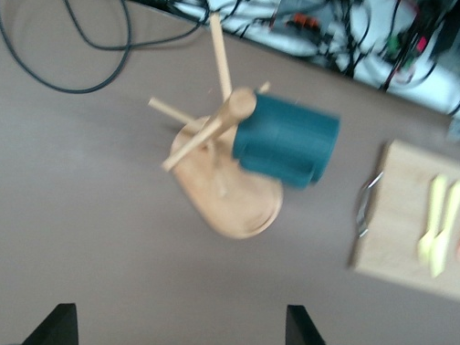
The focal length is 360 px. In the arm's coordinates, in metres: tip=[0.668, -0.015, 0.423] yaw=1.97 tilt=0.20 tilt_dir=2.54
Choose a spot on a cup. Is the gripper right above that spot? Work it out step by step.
Cup: at (285, 139)
Where the gripper would land: (156, 235)
Error right in the image: about 0.123 m
Error up in the image: about 0.117 m
Image right, in the arm's axes = (cos(yaw), sin(yaw)) = (cos(1.97), sin(1.97)) = (-0.389, 0.921)
Image up, in the arm's axes = (-sin(yaw), cos(yaw)) = (-0.921, -0.389)
Move = error right * image right + error up * image up = 0.123 * (-0.389, 0.921) + 0.117 * (-0.921, -0.389) = (-0.156, 0.068) m
Target = tip + move = (0.668, -0.015) + (-0.156, 0.068) = (0.512, 0.053) m
Length of the move = sqrt((-0.156)^2 + 0.068^2) = 0.170 m
Lined up (within 0.02 m)? 0.170 >= 0.02, so no
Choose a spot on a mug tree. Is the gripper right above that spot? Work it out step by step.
Mug tree: at (237, 203)
Where the gripper would land: (156, 235)
Error right in the image: about 0.137 m
Error up in the image: about 0.051 m
Image right, in the arm's axes = (cos(yaw), sin(yaw)) = (cos(1.97), sin(1.97)) = (-0.389, 0.921)
Image up, in the arm's axes = (-sin(yaw), cos(yaw)) = (-0.921, -0.389)
Move = error right * image right + error up * image up = 0.137 * (-0.389, 0.921) + 0.051 * (-0.921, -0.389) = (-0.100, 0.106) m
Target = tip + move = (0.668, -0.015) + (-0.100, 0.106) = (0.568, 0.091) m
Length of the move = sqrt((-0.100)^2 + 0.106^2) = 0.146 m
Lined up (within 0.02 m)? 0.146 >= 0.02, so no
